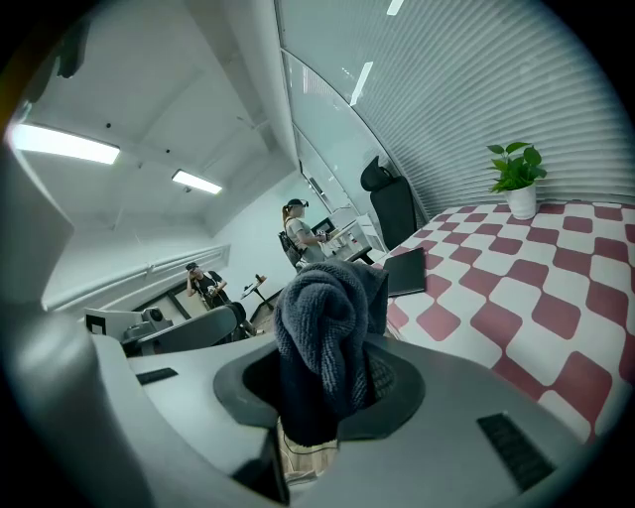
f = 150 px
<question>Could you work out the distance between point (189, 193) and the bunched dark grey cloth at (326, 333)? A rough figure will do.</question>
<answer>4.1 m</answer>
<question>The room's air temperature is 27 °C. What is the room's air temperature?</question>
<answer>The room's air temperature is 27 °C.</answer>
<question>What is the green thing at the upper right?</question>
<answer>Plant</answer>
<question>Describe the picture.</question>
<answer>A wide-angle view of an office-like room shows a gripper with a knitted cloth, a checkered tabletop with a green plant, and two people in the background.</answer>
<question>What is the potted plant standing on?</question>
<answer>The potted plant is standing on a red and white checkered surface.</answer>
